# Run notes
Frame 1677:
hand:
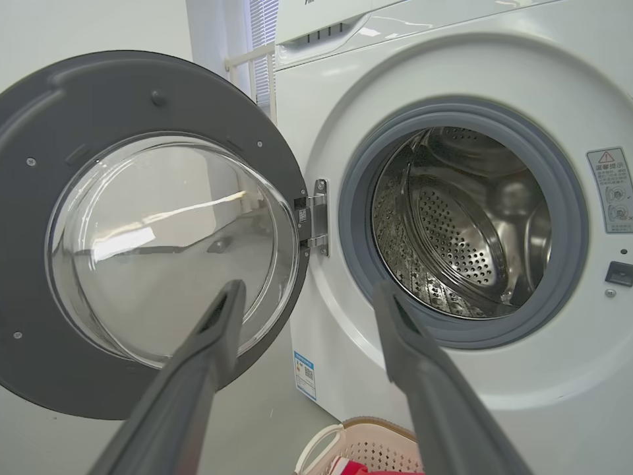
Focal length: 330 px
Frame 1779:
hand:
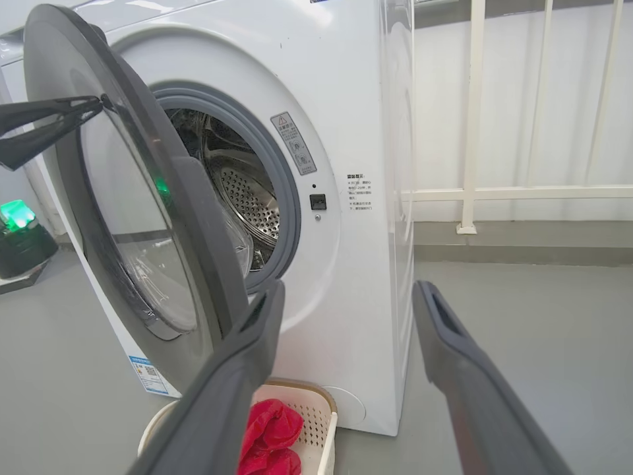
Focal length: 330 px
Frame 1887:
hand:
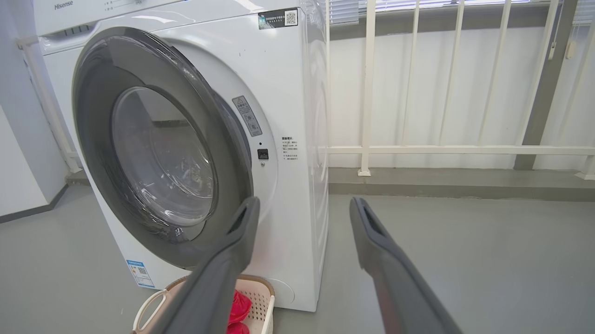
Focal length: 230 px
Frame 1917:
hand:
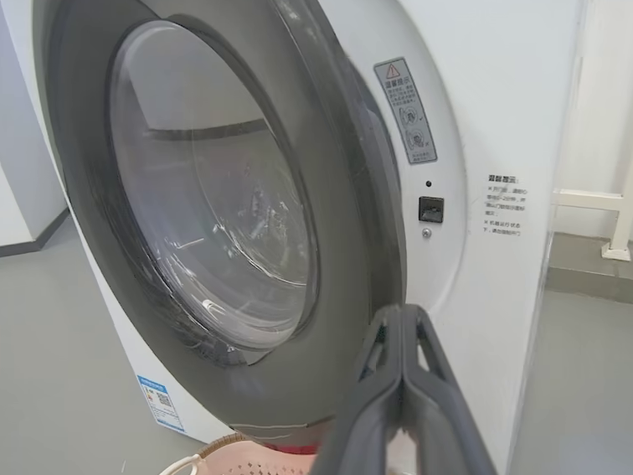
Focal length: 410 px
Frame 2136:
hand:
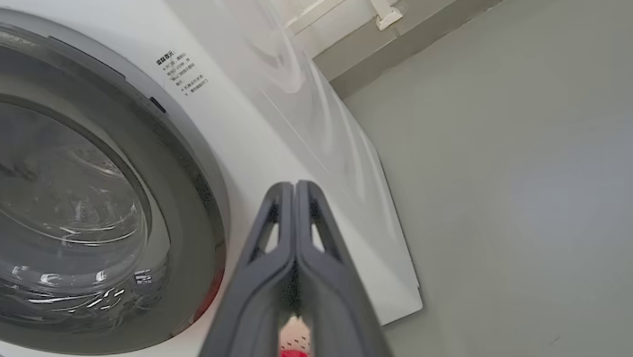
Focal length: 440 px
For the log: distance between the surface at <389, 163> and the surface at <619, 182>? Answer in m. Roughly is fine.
0.44

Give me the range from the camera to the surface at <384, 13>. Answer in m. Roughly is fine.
1.34

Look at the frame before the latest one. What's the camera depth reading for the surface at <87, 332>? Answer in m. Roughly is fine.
1.18

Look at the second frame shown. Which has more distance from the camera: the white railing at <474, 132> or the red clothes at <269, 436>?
white railing

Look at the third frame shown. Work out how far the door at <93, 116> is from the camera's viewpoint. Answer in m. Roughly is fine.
0.48

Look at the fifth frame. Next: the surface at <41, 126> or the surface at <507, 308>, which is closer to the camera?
surface at <41, 126>

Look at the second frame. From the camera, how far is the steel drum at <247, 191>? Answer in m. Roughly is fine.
0.93

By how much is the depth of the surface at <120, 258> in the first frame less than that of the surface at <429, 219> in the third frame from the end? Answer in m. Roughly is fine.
0.69

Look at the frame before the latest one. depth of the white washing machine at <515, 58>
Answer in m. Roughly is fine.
0.27

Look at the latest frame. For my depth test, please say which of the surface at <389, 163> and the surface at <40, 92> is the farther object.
surface at <389, 163>

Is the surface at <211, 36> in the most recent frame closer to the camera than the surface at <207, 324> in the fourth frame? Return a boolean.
true

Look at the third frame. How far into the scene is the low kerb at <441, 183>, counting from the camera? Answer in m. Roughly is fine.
1.23

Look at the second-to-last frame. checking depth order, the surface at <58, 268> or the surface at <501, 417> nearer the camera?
surface at <501, 417>

